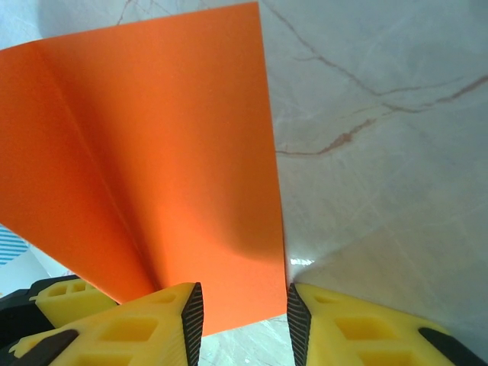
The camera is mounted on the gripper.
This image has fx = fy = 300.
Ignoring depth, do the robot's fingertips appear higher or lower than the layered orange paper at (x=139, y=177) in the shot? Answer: The robot's fingertips are lower in the shot.
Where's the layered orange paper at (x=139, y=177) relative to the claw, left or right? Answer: Relative to the end effector, the layered orange paper at (x=139, y=177) falls on the left.
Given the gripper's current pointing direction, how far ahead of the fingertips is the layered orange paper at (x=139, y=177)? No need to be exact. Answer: The approach depth from the fingertips to the layered orange paper at (x=139, y=177) is about 0.02 meters.
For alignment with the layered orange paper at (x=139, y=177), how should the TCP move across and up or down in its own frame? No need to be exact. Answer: To center the layered orange paper at (x=139, y=177) on the tool axis, the gripper moves 0.04 meters to the left and 0.03 meters up.
